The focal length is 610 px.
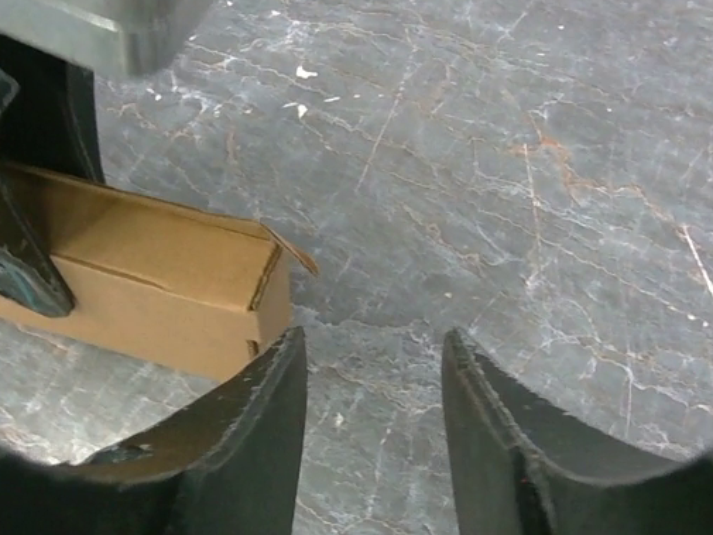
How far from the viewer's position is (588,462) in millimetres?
69

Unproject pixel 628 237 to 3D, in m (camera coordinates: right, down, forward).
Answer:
(0.134, -0.015, 0.293)

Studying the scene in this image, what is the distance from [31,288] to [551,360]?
0.660ft

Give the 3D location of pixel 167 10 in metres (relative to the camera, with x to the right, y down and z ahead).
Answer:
(-0.023, -0.032, 0.077)

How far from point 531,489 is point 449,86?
0.966 ft

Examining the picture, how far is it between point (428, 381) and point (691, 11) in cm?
29.3

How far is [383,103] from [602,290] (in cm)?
14.4

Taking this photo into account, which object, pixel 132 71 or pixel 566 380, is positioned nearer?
pixel 132 71

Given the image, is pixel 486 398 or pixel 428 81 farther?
pixel 428 81

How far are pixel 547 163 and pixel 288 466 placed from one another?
0.24 meters

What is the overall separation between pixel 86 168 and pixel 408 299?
14.1cm

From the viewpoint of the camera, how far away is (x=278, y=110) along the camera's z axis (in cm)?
31.2

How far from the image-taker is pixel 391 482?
0.24m

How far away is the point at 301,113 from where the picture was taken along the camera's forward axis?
313mm

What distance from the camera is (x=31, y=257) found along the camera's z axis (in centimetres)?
17.2

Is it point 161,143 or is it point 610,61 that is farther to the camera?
point 610,61

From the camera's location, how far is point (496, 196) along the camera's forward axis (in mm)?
298

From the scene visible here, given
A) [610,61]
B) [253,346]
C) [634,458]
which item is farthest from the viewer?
[610,61]

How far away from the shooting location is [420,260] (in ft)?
0.92

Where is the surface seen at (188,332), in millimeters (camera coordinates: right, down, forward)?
(-54, 21, 201)

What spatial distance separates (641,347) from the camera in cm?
26.8

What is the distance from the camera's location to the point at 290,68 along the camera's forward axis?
32.5cm

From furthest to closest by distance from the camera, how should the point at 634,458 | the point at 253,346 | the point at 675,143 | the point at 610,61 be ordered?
the point at 610,61
the point at 675,143
the point at 253,346
the point at 634,458
